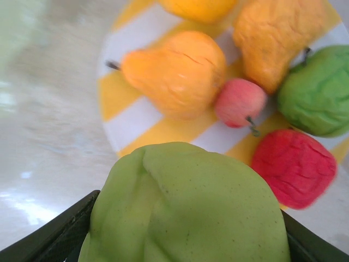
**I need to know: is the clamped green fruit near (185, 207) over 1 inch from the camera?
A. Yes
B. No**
A

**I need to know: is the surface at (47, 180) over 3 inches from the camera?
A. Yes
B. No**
A

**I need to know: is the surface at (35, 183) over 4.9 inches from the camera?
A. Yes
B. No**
A

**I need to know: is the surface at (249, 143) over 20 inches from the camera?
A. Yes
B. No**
B

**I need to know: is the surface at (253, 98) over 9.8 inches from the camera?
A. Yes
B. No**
B

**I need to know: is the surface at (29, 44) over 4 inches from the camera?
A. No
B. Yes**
B

